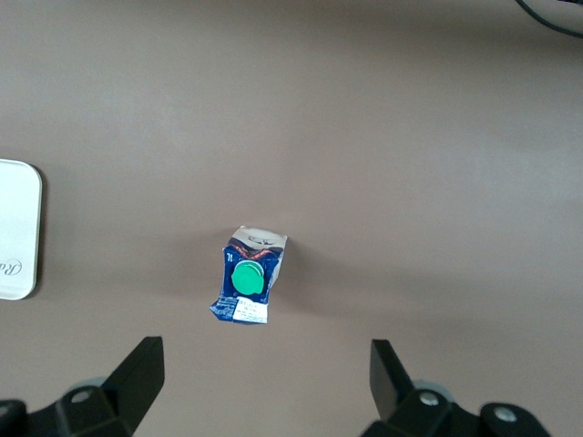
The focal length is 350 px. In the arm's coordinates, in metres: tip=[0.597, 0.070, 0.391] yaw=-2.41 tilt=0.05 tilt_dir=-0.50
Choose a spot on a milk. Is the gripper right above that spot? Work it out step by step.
Milk: at (248, 273)
Going straight down, the gripper lands at: (289, 241)
Offset right in the picture ≈ -0.036 m
Offset up in the picture ≈ -0.004 m
Picture right, in the arm's axes = (cos(yaw), sin(yaw)) = (cos(-2.41), sin(-2.41)) = (-0.744, -0.668)
Picture up, in the arm's axes = (-sin(yaw), cos(yaw)) = (0.668, -0.744)
Move = offset right × picture right + offset up × picture up = -0.036 × (-0.744, -0.668) + (-0.004) × (0.668, -0.744) = (0.024, 0.027) m
New position = tip + move = (0.597, 0.070) + (0.024, 0.027) = (0.621, 0.097) m
Length of the move = √(0.024² + 0.027²) = 0.036 m
Lined up (within 0.02 m)? 0.036 ≥ 0.02, so no
